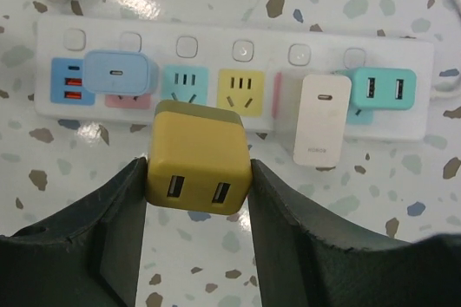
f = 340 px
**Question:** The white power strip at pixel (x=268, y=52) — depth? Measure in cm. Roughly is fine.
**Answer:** 25 centimeters, roughly.

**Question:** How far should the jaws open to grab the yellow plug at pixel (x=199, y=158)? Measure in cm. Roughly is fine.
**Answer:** 4 centimeters wide.

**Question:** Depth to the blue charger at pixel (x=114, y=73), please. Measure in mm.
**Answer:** About 213 millimeters from the camera.

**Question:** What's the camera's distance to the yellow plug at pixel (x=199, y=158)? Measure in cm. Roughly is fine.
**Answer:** Its depth is about 13 centimeters.

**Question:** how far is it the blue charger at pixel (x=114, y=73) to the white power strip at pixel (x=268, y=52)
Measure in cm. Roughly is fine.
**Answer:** I'd say 11 centimeters.

